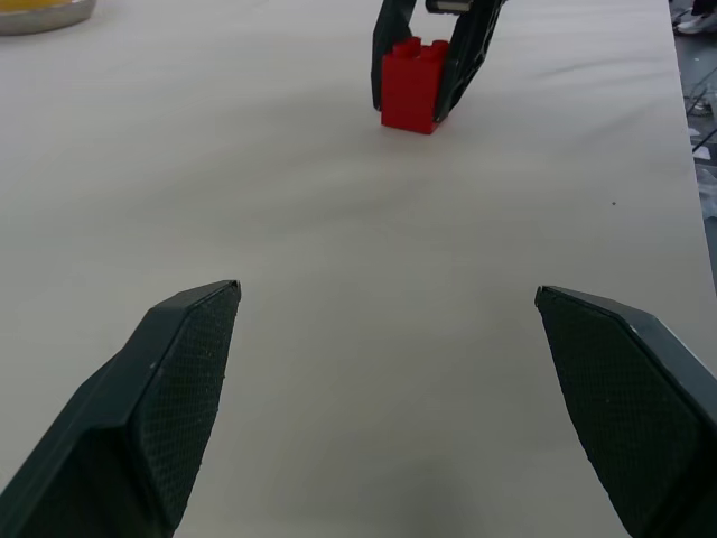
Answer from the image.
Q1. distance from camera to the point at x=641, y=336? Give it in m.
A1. 0.070 meters.

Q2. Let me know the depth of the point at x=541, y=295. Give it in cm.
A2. 10.2 centimeters.

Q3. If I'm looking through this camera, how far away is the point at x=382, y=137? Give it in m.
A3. 0.257 meters.

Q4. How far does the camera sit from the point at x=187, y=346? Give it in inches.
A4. 2.8 inches.

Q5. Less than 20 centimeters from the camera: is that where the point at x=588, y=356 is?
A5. Yes.

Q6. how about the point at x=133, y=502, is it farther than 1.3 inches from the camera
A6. Yes.

